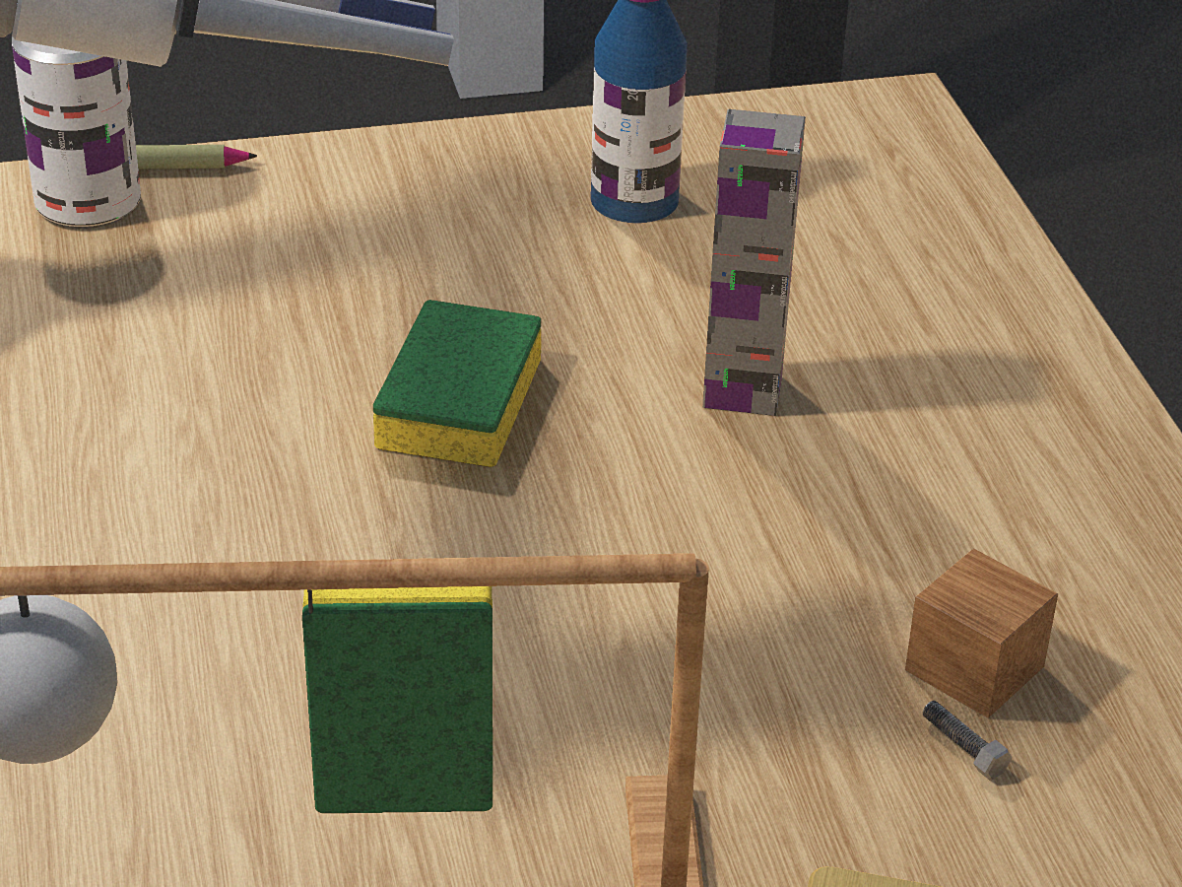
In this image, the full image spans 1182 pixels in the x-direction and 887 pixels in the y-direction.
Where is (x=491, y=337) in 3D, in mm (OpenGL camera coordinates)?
(-57, 60, -1353)

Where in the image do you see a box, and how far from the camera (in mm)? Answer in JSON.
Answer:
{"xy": [752, 260], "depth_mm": 1290}

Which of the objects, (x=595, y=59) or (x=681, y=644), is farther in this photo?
(x=595, y=59)

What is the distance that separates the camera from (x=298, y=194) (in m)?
1.523

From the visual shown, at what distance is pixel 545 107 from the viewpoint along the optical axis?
3.256 m

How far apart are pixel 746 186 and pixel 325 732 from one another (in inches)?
16.85

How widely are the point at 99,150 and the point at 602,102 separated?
307 millimetres

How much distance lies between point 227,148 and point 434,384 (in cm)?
31.0

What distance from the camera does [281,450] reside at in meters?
1.317

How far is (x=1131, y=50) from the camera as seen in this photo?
342.1 centimetres

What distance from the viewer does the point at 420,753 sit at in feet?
3.225

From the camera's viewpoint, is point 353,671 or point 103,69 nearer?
point 353,671

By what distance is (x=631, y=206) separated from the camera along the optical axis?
1.498 metres

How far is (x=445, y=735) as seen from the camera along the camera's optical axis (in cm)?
97.7

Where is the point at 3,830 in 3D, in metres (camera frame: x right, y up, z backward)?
(-0.268, -0.177, -1.093)

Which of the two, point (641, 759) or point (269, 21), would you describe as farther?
point (641, 759)

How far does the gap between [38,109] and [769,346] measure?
0.467m

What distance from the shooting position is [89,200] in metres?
1.470
